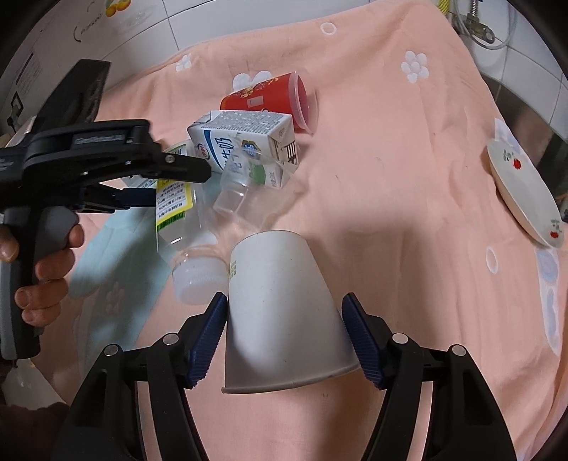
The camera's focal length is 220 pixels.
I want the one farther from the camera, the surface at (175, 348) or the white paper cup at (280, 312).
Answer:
The white paper cup at (280, 312).
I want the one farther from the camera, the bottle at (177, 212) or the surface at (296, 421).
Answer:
The bottle at (177, 212).
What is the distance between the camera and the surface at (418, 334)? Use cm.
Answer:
Roughly 12.2 cm.
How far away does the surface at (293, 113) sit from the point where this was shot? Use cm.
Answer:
Roughly 21.6 cm.
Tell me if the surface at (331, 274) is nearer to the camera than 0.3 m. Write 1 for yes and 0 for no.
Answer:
1
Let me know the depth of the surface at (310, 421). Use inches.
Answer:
Roughly 4.2 in.
